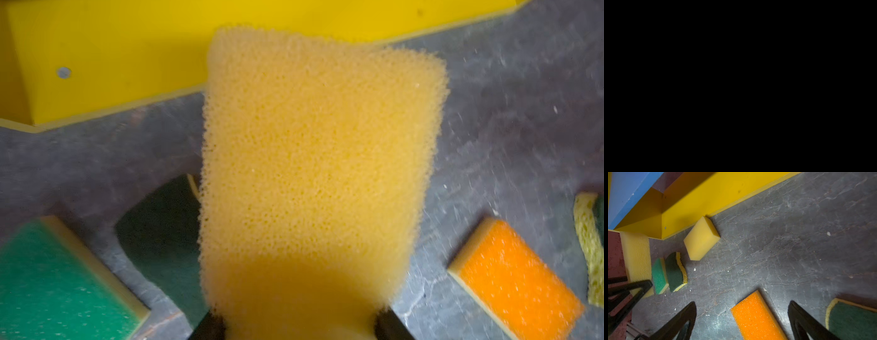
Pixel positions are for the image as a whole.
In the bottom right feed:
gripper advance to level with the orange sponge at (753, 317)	4.6 centimeters.
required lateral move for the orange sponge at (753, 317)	Right.
